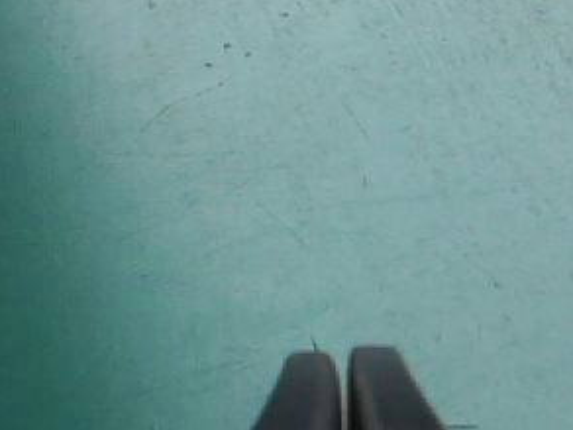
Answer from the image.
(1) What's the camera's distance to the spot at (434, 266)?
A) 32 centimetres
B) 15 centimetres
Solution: A) 32 centimetres
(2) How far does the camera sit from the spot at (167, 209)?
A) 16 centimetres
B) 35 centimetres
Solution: B) 35 centimetres
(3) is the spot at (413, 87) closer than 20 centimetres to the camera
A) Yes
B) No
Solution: B) No
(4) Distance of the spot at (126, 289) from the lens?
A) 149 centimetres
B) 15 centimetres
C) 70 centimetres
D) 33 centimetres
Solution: D) 33 centimetres
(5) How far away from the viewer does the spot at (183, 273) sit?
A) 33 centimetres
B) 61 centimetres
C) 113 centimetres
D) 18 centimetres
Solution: A) 33 centimetres
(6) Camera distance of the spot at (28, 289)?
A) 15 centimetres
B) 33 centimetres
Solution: B) 33 centimetres
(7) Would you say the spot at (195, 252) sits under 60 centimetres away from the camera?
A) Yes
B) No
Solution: A) Yes
